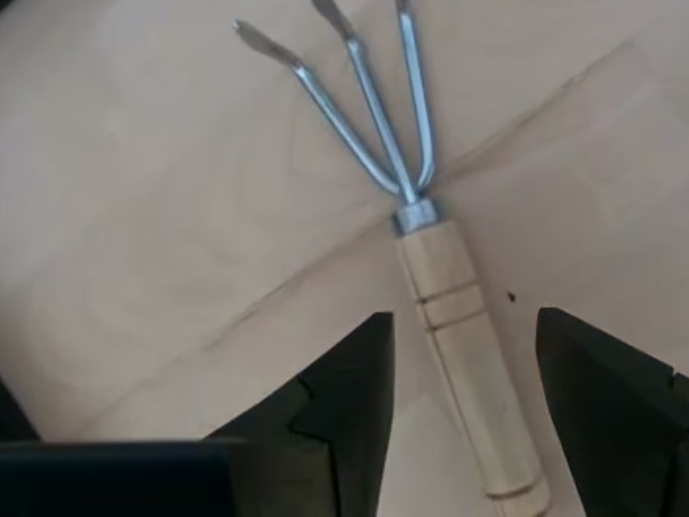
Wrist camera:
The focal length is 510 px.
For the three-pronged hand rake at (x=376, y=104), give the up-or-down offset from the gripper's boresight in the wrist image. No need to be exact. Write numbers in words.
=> up: forty-three millimetres
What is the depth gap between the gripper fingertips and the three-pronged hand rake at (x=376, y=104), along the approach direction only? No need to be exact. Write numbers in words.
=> thirty-one millimetres
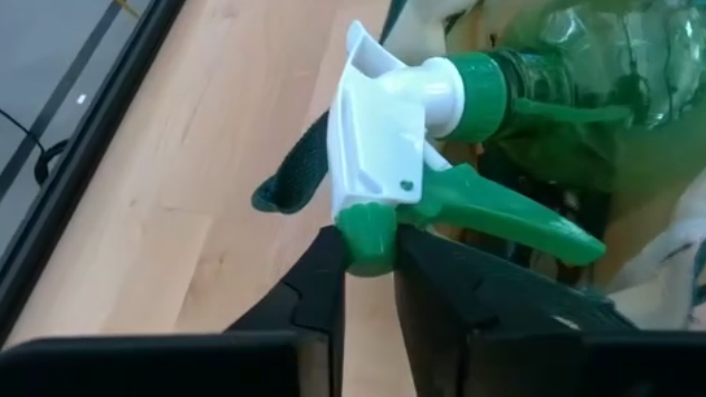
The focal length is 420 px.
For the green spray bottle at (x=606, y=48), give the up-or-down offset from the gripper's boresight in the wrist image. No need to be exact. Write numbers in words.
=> up: forty-five millimetres
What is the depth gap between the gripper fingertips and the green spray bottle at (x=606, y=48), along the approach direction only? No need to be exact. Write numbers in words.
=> forty-eight millimetres
